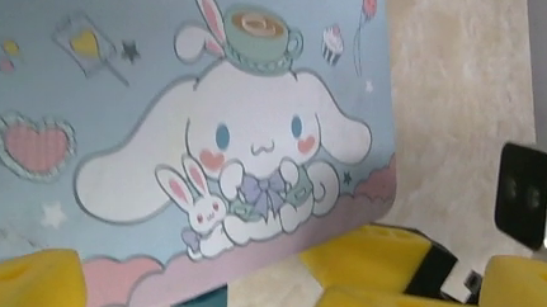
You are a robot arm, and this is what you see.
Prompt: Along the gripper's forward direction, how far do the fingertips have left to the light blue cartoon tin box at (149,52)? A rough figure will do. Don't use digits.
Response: six centimetres

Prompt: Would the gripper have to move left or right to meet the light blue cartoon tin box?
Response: left

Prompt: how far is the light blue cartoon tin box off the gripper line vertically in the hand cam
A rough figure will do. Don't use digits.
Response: two centimetres up

